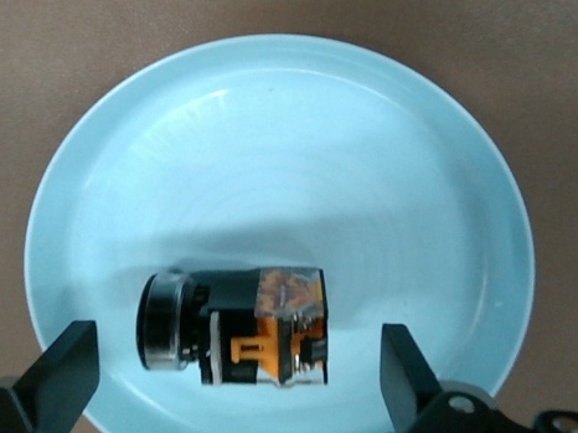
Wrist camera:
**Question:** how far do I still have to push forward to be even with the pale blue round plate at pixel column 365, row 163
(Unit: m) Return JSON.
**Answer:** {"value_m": 0.018}

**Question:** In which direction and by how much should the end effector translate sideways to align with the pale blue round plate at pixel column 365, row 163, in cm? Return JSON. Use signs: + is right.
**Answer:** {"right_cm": 4.5}

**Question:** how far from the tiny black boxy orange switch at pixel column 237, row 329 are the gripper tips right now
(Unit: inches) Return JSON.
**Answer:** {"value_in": 0.3}

